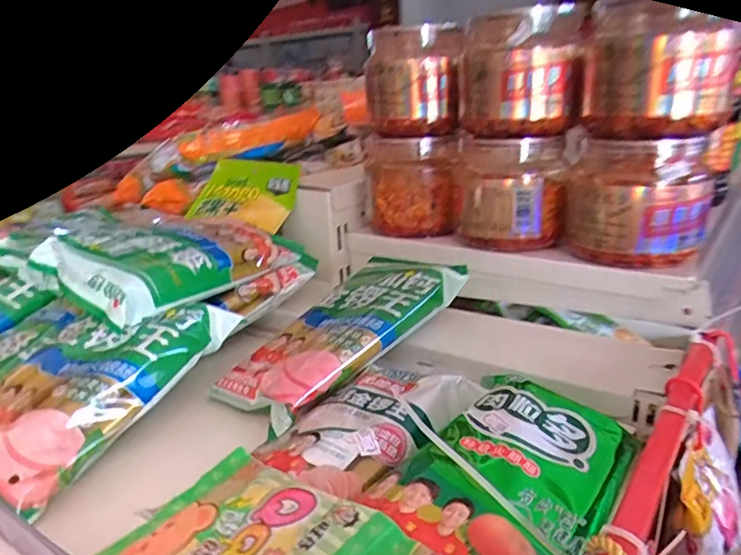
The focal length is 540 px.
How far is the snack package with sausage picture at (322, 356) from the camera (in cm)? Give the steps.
Opposite edges: (210, 392), (467, 271)
Real span ≈ 22.7 cm
Apparent span = √((467 − 210)² + (392 − 271)²) = 284 px
Depth = focal length × real span ÷ apparent span = 540 × 22.7 ÷ 284 = 43.2 cm
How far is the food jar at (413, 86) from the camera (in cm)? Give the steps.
Opposite edges: (413, 25), (413, 137)
Real span ≈ 11.5 cm
Apparent span = 137 − 25 = 112 px
Depth = focal length × real span ÷ apparent span = 540 × 11.5 ÷ 112 = 55.4 cm
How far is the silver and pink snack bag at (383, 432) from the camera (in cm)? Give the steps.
Opposite edges: (253, 454), (484, 390)
Real span ≈ 15.6 cm
Apparent span = √((484 − 253)² + (454 − 390)²) = 240 px
Depth = focal length × real span ÷ apparent span = 540 × 15.6 ÷ 240 = 35.1 cm
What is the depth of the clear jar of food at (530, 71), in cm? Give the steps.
Opposite edges: (525, 6), (525, 137)
Real span ≈ 11.7 cm
Apparent span = 137 − 6 = 131 px
Depth = focal length × real span ÷ apparent span = 540 × 11.7 ÷ 131 = 48.2 cm
